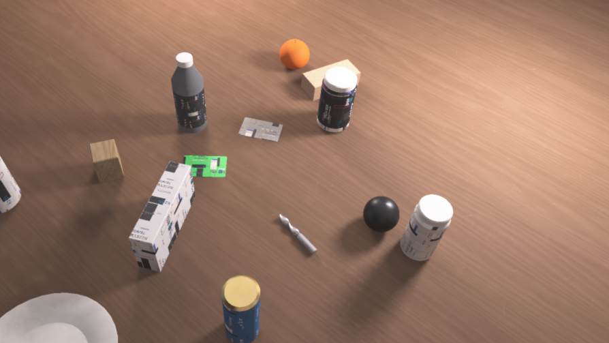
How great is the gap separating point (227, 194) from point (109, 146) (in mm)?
236

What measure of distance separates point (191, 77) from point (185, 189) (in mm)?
225

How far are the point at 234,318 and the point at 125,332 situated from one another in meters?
0.201

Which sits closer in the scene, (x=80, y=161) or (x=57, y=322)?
(x=57, y=322)

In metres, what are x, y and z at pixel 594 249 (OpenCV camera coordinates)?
(0.551, 0.148, 0.920)

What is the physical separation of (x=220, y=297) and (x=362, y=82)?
24.95 inches

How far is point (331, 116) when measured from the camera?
1018 millimetres

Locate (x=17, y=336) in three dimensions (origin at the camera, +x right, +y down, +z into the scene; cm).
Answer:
(-42.9, 24.6, 72.3)

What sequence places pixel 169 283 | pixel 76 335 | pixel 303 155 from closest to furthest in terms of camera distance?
pixel 76 335, pixel 169 283, pixel 303 155

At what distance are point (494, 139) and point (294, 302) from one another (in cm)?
60.2

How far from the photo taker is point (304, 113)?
1091mm

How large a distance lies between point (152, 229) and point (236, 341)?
0.217 metres

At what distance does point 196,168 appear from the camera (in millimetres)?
963

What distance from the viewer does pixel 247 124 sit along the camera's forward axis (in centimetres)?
105.3

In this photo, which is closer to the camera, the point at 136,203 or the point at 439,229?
the point at 439,229

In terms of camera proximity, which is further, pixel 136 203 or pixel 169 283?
pixel 136 203

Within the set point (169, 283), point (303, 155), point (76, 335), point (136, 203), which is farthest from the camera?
point (303, 155)

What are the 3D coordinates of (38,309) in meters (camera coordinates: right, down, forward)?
(-0.410, 0.213, 0.745)

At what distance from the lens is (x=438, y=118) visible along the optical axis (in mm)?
1117

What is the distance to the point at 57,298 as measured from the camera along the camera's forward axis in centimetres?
75.7

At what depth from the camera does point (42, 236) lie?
83.8 cm

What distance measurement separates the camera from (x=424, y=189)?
978 millimetres

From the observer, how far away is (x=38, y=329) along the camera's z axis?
0.734 m
